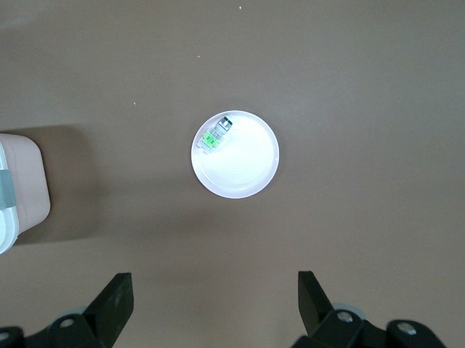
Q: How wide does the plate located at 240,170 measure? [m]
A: About 0.183 metres.
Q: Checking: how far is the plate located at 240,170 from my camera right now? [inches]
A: About 23.8 inches.
